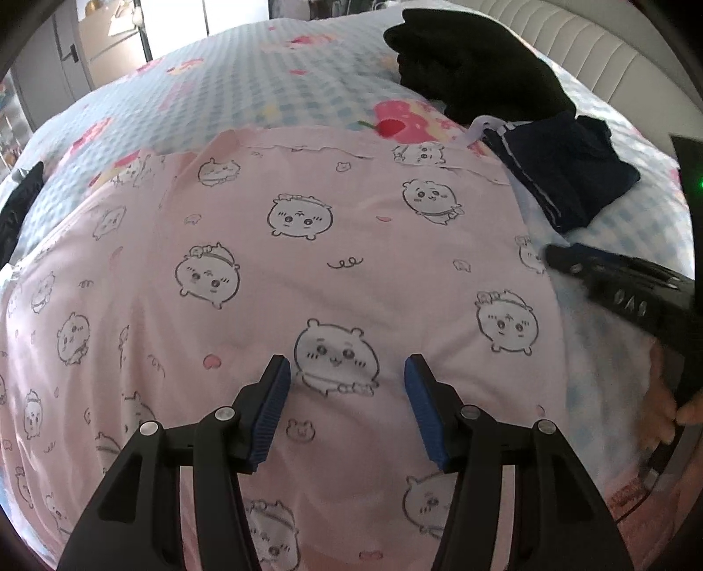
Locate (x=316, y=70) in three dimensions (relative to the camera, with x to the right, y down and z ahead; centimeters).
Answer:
(-4.5, -35.3, 32.4)

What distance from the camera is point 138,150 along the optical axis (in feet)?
0.765

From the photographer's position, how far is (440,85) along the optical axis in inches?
10.11

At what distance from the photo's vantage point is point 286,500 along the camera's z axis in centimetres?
9.0

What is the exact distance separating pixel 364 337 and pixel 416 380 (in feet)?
0.117

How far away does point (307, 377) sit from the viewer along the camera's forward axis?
117 mm

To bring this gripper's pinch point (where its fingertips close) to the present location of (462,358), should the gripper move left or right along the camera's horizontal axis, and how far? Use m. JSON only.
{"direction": "right", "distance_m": 0.057}

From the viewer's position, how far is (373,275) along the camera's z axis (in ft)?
0.474

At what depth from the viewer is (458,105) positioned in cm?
24.9

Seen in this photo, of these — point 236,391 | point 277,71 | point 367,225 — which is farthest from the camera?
point 277,71

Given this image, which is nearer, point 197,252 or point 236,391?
point 236,391

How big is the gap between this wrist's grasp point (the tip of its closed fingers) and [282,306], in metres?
0.041

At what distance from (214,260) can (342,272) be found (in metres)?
0.074

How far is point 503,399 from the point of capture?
0.362 ft

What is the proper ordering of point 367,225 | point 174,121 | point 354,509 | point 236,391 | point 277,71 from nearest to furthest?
1. point 354,509
2. point 236,391
3. point 367,225
4. point 174,121
5. point 277,71

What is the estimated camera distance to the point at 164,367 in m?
0.113

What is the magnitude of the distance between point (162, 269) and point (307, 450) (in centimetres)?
13.1

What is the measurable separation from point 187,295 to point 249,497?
0.108 metres

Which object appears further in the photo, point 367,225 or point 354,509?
point 367,225

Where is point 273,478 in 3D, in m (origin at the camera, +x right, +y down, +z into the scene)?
(-0.030, 0.080, 0.094)

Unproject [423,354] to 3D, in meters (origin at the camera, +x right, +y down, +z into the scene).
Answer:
(0.037, 0.029, 0.123)

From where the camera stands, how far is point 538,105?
0.213 meters

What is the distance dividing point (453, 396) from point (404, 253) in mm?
90

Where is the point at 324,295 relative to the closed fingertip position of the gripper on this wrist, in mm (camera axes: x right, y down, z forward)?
(-10, -33, 7)

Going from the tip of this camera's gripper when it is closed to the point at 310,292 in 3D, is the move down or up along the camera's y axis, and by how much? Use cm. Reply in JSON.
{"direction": "up", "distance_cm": 3.5}

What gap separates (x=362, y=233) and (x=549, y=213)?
0.575 ft

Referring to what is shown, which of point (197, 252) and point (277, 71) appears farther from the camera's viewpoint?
point (277, 71)
